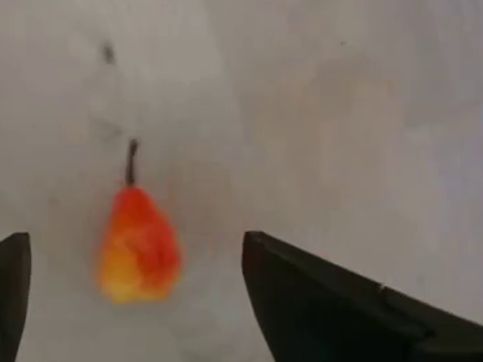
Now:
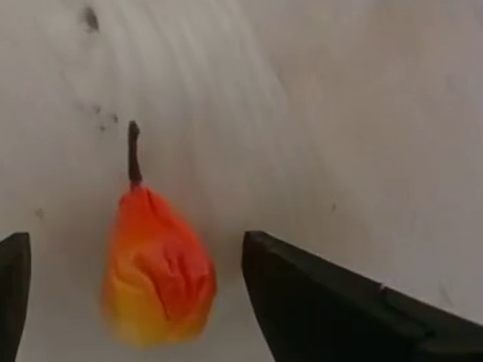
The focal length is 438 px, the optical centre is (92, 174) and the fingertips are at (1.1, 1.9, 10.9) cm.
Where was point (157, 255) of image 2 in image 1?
[142, 238]
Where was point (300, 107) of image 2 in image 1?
[257, 138]
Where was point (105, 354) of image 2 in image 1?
[91, 310]
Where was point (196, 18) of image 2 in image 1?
[188, 63]
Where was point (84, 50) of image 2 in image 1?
[101, 77]
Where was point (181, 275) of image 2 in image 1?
[158, 254]
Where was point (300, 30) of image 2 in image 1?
[263, 81]
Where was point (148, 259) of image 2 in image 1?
[135, 240]
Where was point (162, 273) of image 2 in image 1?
[144, 251]
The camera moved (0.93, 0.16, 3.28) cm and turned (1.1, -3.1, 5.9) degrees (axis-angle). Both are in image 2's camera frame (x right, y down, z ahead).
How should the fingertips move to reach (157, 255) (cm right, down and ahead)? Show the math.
Same point in image 1: (142, 238)
Lens distortion: small
With the camera's turn undone = (142, 238) rotated by (-1.1, 3.1, -5.9) degrees = (173, 240)
Disparity in x = 173 - 157 = 16 px
Pixels from centre = 173 - 92 = 81 px
Depth = (focal length * move right - pixels from centre * move ahead) / disparity = (438 * 0.93 - 81 * 3.28) / 16 = (407.34 - 265.68) / 16 = 141.66 / 16 = 8.9 cm
Right of the camera = (x - centre x) * depth / focal length = (157 - 92) * 8.9 / 438 = 1.3 cm
Down from the camera = (y - centre y) * depth / focal length = (255 - 174) * 8.9 / 438 = 1.6 cm
From the fingertips = (right, down, depth) - fingertips = (1.3, 1.6, 8.9) - (1.1, 1.9, 10.9) = (0.2, -0.3, -2.0) cm
If I closed now, would that point be between the fingertips? yes
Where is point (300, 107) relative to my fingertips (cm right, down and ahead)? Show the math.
Same point in image 1: (257, 138)
Lens distortion: small
With the camera's turn undone = (257, 138) rotated by (-1.1, 3.1, -5.9) degrees = (280, 127)
Disparity in x = 280 - 300 = -20 px
Pixels from centre = 280 - 92 = 188 px
Depth = (focal length * move right - pixels from centre * move ahead) / disparity = (438 * 0.93 - 188 * 3.28) / (-20) = (407.34 - 616.64) / (-20) = -209.3 / (-20) = 10.5 cm
Right of the camera = (x - centre x) * depth / focal length = (300 - 92) * 10.5 / 438 = 5.0 cm
Down from the camera = (y - centre y) * depth / focal length = (107 - 174) * 10.5 / 438 = -1.6 cm
From the fingertips = (right, down, depth) - fingertips = (5.0, -1.6, 10.5) - (1.1, 1.9, 10.9) = (3.9, -3.5, -0.4) cm
If I closed now, would that point be between the fingertips? no
